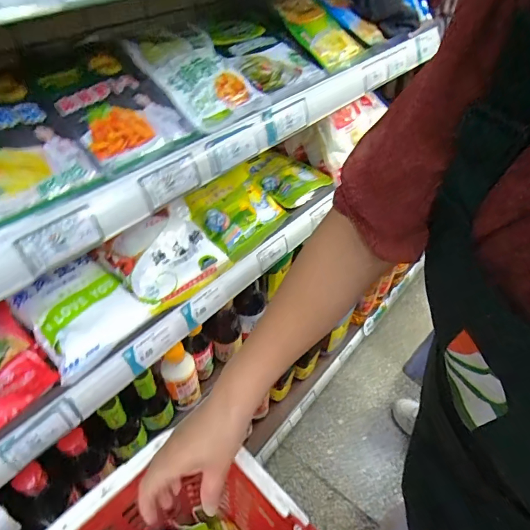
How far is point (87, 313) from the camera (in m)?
0.46
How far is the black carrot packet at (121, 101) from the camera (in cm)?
39.2
